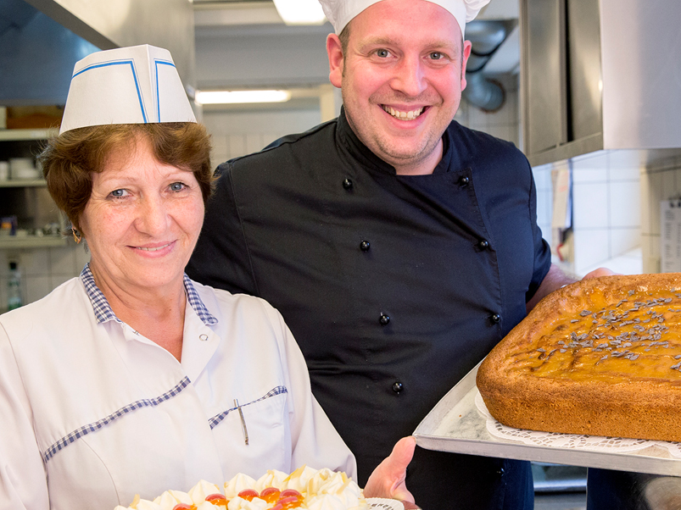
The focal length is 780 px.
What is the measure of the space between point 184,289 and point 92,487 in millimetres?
336

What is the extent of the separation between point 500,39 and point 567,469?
3.38 m

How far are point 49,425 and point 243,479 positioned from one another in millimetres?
276

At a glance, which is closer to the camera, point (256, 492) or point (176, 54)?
point (256, 492)

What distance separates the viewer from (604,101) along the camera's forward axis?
1959 millimetres

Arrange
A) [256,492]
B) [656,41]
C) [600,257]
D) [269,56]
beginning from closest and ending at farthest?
[256,492]
[656,41]
[600,257]
[269,56]

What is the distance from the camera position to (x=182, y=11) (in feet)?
9.79

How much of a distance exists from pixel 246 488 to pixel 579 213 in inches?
179

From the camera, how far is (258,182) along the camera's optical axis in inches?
60.7

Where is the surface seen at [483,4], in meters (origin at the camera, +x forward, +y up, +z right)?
(1.55, 0.50, 0.29)

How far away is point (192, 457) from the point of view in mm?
1124

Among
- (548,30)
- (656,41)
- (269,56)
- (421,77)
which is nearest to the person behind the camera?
(421,77)

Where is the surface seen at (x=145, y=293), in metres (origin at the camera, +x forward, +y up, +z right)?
(1.20, -0.06, -0.29)

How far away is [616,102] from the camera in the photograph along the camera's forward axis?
6.42 ft

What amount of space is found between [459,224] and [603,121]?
0.71 metres

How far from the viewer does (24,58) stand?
2.48 m

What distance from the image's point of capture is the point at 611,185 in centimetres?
518

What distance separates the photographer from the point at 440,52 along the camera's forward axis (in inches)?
55.6

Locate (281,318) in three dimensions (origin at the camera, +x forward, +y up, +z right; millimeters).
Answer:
(1357, -110, -100)

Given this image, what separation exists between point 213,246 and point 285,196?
17cm

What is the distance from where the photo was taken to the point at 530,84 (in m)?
2.89

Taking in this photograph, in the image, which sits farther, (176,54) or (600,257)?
(600,257)

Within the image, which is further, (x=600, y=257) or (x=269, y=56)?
(x=269, y=56)
